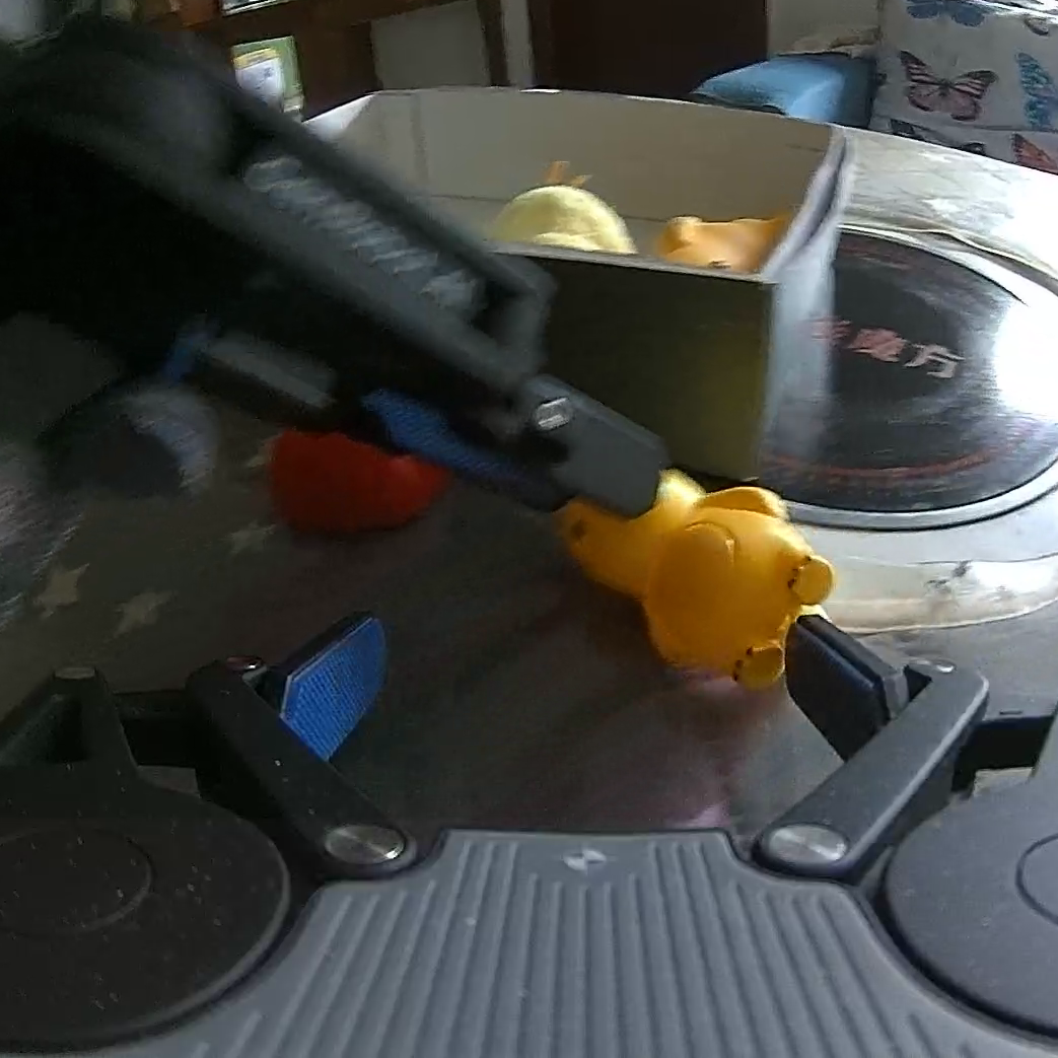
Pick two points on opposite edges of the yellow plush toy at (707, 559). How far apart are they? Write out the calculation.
Real size ~ 4.2 cm
Opposite edges: (645, 616), (777, 497)
Size in pixels = sqrt((777 - 645)**2 + (616 - 497)**2) = 178 px
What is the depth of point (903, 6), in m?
1.336
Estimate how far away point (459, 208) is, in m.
0.418
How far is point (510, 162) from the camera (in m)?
0.403
